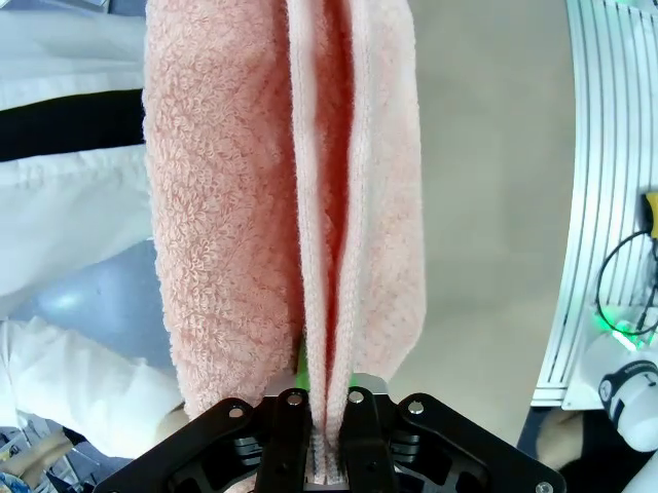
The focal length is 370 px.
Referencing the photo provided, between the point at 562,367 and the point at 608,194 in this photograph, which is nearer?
the point at 608,194

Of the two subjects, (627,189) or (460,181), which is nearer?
(460,181)

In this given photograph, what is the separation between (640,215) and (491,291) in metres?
0.374

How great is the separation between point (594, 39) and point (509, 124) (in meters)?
0.322

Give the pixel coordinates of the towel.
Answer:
(279, 205)

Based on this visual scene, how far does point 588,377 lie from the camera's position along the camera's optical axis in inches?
22.58

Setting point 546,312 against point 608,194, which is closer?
point 546,312

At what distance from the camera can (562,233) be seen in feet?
1.471

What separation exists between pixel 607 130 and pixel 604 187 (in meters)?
0.103

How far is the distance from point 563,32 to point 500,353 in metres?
0.484

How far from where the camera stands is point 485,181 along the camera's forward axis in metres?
0.460

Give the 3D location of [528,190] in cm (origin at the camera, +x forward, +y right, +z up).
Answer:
(44.8, 27.1, 8.4)

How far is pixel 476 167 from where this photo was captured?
1.503 feet

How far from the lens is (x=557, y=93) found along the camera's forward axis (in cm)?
40.5

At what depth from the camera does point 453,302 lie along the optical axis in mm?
509

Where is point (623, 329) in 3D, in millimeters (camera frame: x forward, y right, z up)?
(546, 571, -148)

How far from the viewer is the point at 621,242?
54.2cm

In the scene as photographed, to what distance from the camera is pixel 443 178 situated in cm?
47.2
